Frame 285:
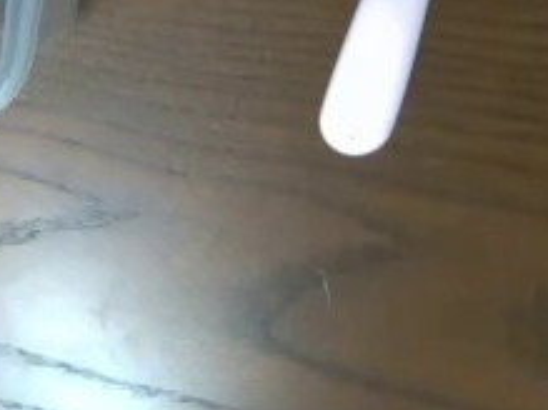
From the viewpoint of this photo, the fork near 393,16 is nine inches away.
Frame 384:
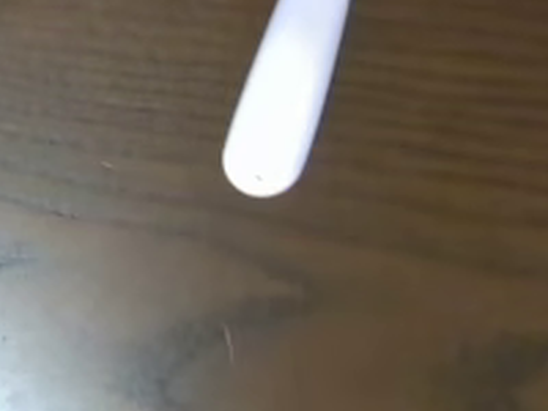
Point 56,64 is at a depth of nine inches.
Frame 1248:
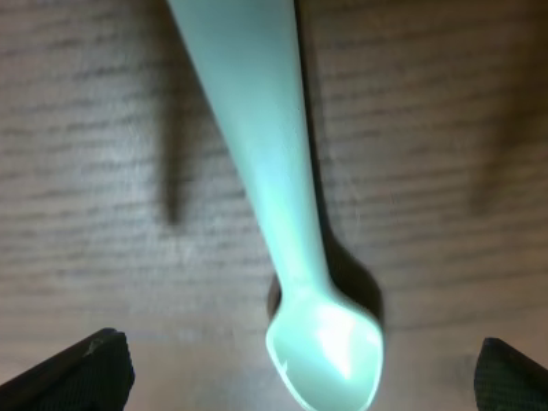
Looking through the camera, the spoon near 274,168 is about four inches away.
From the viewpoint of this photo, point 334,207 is four inches away.
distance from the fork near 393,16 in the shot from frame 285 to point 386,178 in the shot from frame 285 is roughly two inches
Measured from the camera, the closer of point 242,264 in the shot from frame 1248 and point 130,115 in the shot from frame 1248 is point 130,115 in the shot from frame 1248.
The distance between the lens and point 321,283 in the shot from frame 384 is ten inches.
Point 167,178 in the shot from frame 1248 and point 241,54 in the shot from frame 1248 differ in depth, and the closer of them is point 241,54 in the shot from frame 1248.
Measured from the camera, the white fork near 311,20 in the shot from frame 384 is ten inches away.
